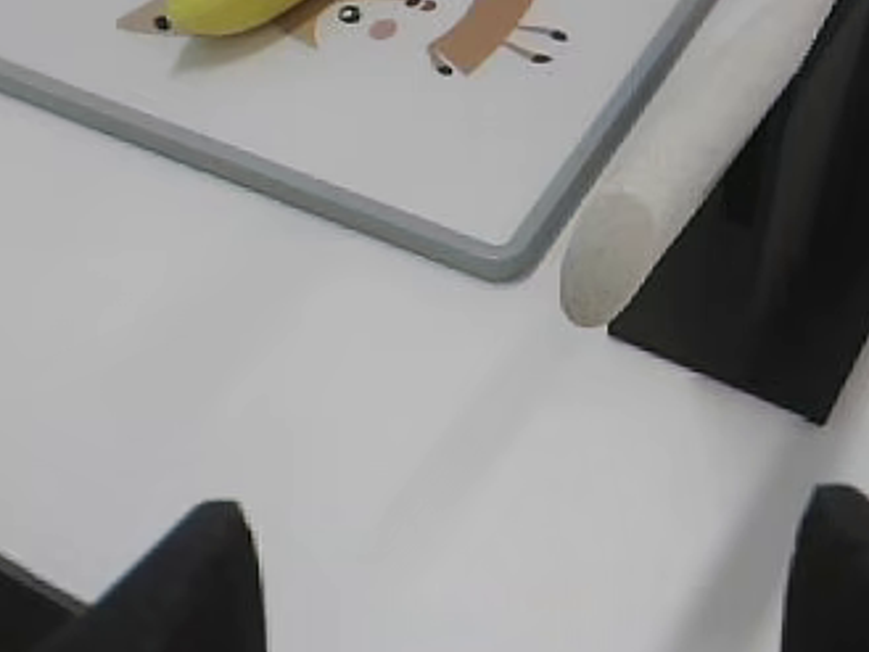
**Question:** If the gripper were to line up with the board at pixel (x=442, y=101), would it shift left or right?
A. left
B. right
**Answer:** A

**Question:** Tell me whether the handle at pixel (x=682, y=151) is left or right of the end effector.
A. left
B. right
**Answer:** B

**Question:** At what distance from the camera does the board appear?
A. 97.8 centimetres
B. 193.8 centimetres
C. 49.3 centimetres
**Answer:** C

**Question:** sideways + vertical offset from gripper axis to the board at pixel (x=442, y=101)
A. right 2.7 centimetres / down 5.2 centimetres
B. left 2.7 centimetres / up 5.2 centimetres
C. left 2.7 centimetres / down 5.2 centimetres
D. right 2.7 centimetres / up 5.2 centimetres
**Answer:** C

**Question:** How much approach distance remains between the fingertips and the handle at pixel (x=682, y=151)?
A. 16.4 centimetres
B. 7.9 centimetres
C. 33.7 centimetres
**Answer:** A

